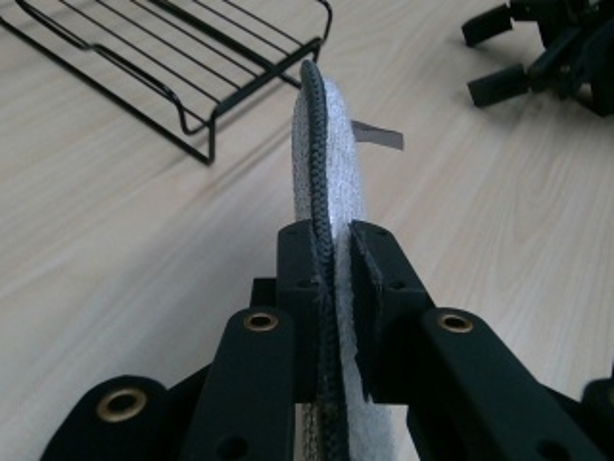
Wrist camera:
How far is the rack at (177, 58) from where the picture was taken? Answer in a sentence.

I'd say 0.300 meters.

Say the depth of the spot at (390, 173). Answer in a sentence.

I'd estimate 0.280 meters.

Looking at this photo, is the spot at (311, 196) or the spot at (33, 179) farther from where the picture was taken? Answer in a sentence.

The spot at (33, 179) sits farther back.

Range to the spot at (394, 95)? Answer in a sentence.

The camera is 0.334 meters from the spot at (394, 95).

